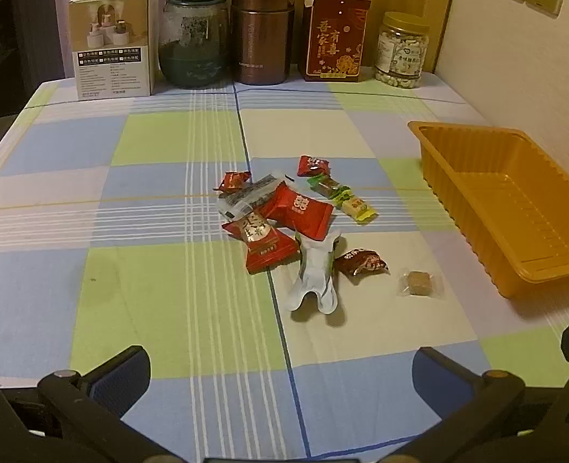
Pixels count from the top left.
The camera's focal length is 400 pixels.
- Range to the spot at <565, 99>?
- 48.6 centimeters.
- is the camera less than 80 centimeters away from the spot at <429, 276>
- Yes.
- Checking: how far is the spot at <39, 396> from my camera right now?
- 7.9 centimeters.
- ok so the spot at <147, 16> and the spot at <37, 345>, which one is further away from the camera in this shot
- The spot at <147, 16>.
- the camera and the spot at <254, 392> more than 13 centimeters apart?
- Yes.
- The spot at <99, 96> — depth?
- 61.4 centimeters.
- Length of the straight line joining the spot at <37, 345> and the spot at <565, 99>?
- 73.3 centimeters.
